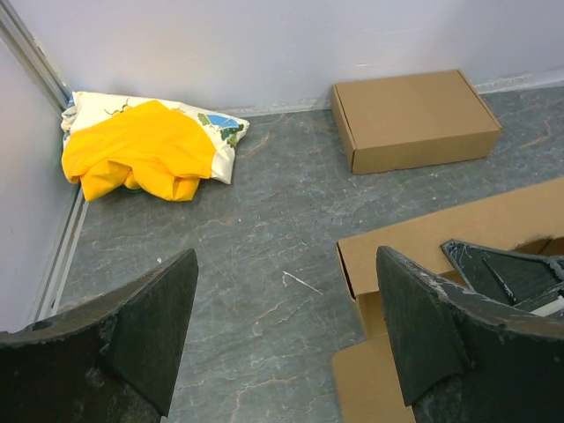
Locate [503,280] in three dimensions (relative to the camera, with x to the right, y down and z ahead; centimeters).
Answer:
(17.3, 5.6, 27.3)

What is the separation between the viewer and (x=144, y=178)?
53.2 cm

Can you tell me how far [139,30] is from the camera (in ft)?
1.937

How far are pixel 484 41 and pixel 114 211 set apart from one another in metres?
0.766

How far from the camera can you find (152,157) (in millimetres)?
546

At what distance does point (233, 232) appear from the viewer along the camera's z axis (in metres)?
0.571

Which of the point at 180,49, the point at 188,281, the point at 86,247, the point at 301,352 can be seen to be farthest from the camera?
the point at 180,49

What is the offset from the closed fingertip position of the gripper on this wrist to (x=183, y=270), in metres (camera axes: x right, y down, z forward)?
(-0.037, 0.003, -0.020)

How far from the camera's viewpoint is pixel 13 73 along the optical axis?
57.2 centimetres

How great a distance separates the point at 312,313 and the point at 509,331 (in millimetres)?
443

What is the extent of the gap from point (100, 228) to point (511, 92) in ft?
2.847

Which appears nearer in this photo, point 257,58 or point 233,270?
point 233,270

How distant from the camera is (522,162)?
24.39 inches

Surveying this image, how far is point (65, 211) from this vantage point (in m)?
0.641

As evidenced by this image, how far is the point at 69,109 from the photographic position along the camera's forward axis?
66.3cm

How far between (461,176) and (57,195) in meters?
0.752

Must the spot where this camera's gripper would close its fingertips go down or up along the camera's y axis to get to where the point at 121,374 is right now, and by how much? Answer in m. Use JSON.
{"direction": "down", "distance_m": 0.020}

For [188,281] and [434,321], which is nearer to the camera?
[434,321]

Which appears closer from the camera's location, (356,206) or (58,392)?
(58,392)

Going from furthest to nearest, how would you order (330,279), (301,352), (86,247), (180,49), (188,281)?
1. (180,49)
2. (86,247)
3. (330,279)
4. (301,352)
5. (188,281)

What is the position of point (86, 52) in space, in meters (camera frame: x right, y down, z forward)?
(-0.363, -0.287, 0.616)

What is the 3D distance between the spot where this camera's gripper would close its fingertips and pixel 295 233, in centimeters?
41.3

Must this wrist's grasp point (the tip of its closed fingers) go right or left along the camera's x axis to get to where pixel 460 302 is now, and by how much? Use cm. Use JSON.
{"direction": "right", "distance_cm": 4.6}

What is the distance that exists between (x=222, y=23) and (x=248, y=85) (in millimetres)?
128

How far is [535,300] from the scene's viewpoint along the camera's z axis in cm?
24.9

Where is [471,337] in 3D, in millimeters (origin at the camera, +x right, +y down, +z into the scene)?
(38, 26, 71)

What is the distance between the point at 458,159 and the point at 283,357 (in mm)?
461
